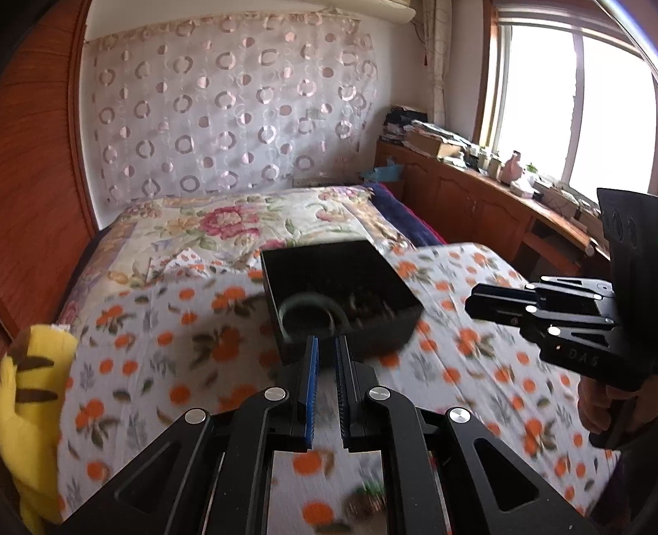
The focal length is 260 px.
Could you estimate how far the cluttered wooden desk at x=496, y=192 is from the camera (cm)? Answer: Around 117.1 cm.
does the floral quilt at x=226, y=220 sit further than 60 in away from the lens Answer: No.
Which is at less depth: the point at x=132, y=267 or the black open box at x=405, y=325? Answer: The black open box at x=405, y=325.
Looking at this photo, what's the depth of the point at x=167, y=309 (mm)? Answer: Around 261 mm.
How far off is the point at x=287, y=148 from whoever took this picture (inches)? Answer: Around 74.4 in.
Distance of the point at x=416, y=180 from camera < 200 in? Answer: Yes.
